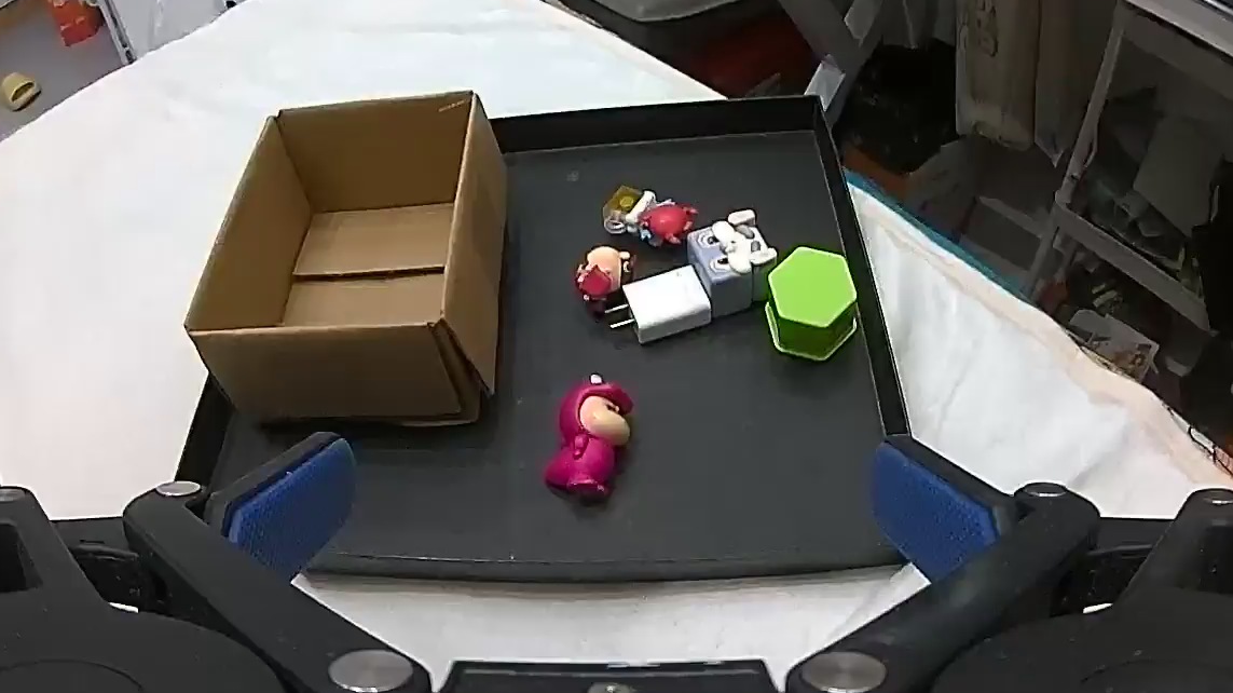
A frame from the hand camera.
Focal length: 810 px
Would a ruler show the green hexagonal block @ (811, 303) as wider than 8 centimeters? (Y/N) N
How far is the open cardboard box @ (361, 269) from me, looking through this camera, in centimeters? ~53.2 centimeters
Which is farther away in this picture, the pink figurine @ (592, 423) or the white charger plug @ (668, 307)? the white charger plug
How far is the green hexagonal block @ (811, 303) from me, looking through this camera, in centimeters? ~42.9 centimeters
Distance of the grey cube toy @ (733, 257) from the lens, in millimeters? ~471 millimeters
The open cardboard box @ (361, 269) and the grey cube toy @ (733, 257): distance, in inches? ~9.8 inches
